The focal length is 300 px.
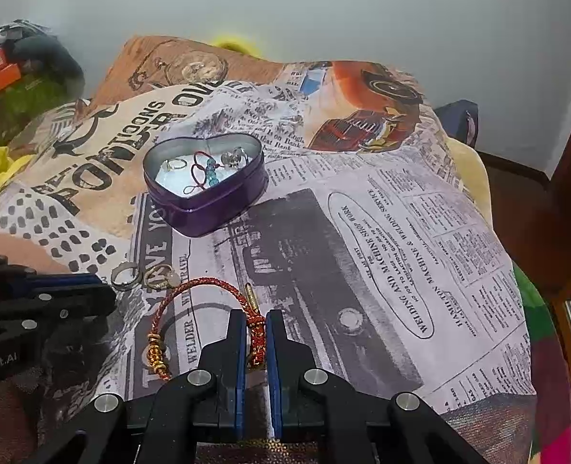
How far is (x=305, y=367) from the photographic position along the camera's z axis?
84 mm

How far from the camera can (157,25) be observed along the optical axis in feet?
3.582

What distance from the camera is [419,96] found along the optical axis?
0.559 metres

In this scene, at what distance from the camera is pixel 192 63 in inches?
21.11

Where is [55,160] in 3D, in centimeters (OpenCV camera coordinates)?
(-24.3, -8.1, 24.2)

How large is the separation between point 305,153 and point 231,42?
1235 millimetres

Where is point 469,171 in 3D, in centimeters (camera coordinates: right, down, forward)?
(28.3, -9.4, 38.4)

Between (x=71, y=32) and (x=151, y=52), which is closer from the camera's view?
(x=151, y=52)

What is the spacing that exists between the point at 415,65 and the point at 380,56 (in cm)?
18.3

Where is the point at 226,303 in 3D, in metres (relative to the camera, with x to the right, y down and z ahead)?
(-0.032, 0.039, 0.157)

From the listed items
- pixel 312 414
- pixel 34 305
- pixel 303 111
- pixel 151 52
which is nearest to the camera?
pixel 312 414

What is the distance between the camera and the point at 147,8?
1.019 m

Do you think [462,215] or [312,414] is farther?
[462,215]

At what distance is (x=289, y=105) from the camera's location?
357 millimetres

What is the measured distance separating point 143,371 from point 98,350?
0.032 metres

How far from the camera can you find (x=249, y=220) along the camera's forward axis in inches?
8.41

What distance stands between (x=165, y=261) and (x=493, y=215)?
1.532m

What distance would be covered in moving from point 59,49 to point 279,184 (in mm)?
1677

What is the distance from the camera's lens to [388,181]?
0.249 meters

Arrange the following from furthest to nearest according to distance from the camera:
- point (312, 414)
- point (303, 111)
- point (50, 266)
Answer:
point (303, 111)
point (50, 266)
point (312, 414)

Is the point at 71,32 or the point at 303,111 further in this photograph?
the point at 71,32

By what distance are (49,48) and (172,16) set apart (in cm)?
69.7

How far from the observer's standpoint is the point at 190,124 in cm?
29.2
